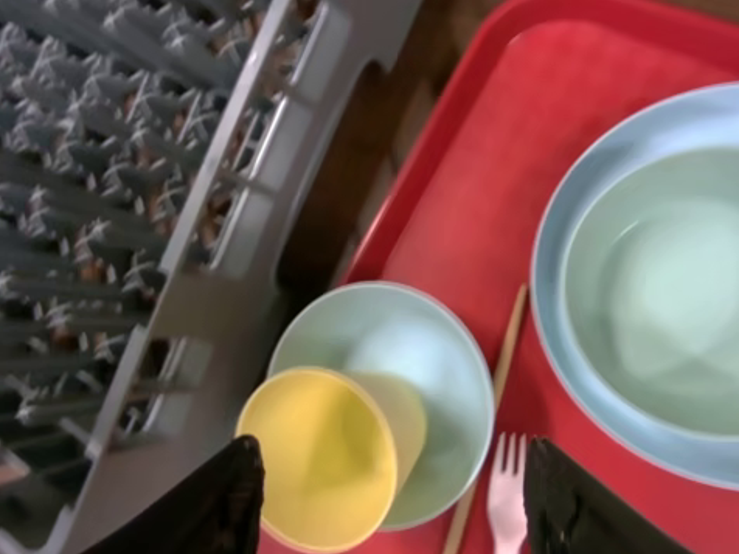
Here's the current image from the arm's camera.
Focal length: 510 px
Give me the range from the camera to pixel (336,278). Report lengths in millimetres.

314

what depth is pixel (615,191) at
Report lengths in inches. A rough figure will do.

10

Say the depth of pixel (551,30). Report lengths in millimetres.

279

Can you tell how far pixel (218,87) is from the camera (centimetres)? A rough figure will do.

34

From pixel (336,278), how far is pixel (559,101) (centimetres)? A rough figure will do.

16

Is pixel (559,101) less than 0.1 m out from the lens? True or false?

False.

